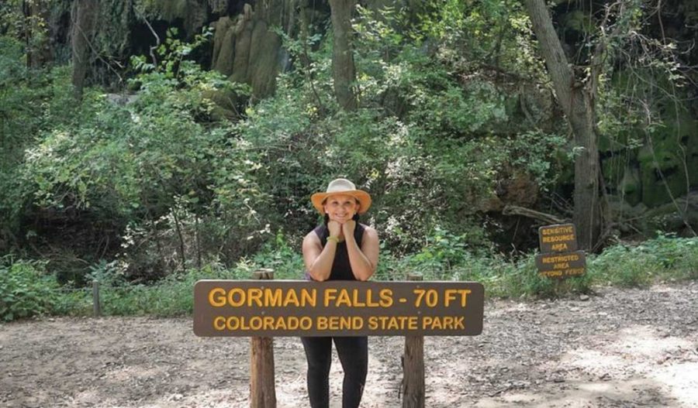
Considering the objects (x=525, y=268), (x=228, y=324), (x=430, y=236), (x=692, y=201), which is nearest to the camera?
(x=228, y=324)

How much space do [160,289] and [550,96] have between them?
10153 mm

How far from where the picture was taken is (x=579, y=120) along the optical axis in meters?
12.9

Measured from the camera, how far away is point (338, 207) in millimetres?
3836

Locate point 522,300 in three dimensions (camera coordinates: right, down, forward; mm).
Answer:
(2217, 1230, 8836)

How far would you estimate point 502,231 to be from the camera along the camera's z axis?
47.3 feet

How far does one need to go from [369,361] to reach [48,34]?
17374 millimetres

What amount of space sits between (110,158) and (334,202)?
25.1ft

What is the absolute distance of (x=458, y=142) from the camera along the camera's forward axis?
1317 cm

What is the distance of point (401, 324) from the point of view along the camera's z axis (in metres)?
3.82

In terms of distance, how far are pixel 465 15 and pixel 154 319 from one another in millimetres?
9796

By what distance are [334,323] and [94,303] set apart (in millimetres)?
6134

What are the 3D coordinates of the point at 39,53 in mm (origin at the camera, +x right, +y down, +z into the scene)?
(-7422, -3613, 16594)

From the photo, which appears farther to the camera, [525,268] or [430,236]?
[430,236]

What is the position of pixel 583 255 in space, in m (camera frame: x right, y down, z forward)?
(3.02, 0.66, 8.89)

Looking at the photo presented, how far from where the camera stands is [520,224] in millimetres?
14906

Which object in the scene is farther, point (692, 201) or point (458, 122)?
point (692, 201)

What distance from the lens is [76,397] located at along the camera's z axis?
5762 millimetres

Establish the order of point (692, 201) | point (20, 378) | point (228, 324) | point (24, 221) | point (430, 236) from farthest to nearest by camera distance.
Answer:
point (692, 201) → point (24, 221) → point (430, 236) → point (20, 378) → point (228, 324)

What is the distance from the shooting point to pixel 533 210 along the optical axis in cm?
1410

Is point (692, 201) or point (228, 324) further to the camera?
point (692, 201)

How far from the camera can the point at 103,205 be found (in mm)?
12773

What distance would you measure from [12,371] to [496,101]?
1108 cm
